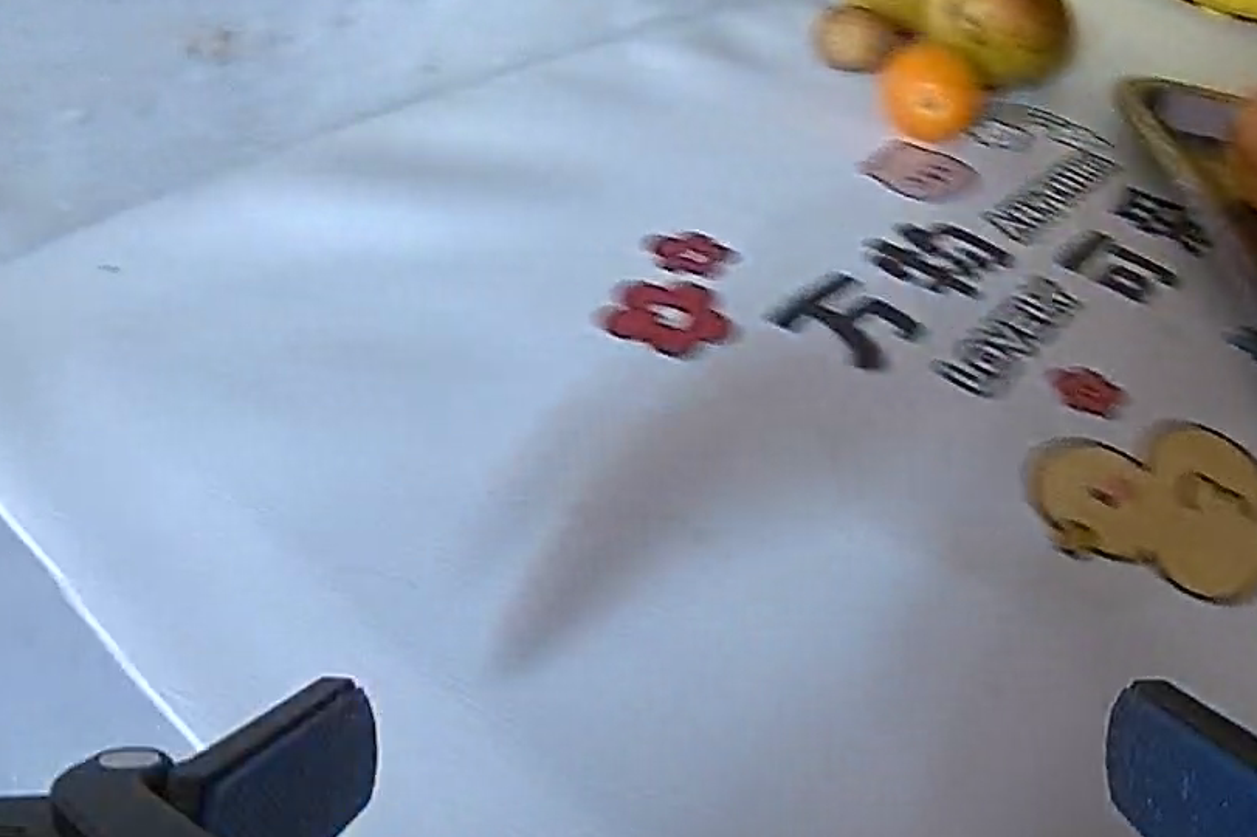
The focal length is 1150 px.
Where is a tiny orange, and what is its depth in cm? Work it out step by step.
Pixel: (932, 95)
Opposite edges: (908, 46), (953, 136)
Apparent size = √((953 − 908)² + (136 − 46)²) = 101 px
Physical size ≈ 3.4 cm
Depth = focal length × physical size / apparent size = 1150 × 3.4 / 101 = 38.7 cm
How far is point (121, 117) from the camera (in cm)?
26.9
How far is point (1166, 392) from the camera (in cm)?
28.7
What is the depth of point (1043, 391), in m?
0.278
